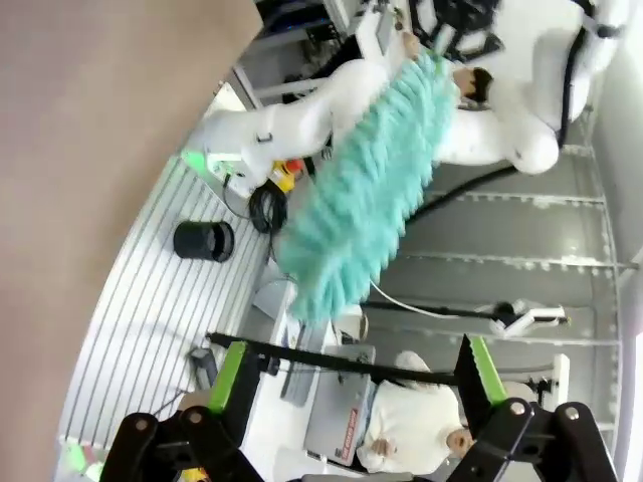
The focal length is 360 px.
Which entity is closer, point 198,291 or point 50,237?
point 50,237

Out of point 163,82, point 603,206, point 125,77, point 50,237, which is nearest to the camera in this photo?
point 50,237

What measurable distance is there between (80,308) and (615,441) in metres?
2.936

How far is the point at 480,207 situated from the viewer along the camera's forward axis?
273.4 cm

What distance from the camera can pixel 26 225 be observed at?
0.971ft

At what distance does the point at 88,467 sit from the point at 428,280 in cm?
251.5

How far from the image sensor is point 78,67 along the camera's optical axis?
1.079ft

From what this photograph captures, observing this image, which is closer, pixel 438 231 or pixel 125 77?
pixel 125 77

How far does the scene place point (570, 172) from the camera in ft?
8.641

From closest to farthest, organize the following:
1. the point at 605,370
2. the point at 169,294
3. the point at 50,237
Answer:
the point at 50,237 → the point at 169,294 → the point at 605,370

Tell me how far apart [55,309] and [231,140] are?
0.454 metres

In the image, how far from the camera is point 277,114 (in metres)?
0.635

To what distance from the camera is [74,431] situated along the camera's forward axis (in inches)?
17.63

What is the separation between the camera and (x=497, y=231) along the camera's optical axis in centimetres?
261.7

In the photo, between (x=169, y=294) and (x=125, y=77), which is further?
(x=169, y=294)

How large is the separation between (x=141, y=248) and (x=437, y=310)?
1.050m

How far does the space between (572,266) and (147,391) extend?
9.226ft

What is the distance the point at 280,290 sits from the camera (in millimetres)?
909

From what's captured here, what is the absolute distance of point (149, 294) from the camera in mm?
628

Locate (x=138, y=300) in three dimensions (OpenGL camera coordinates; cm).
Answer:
(-34.9, -8.1, -60.2)

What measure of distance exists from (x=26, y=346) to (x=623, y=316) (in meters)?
3.084

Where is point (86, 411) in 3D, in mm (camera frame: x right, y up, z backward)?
(-406, -261, -477)

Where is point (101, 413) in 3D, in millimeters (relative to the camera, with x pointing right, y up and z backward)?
(-395, -274, -506)
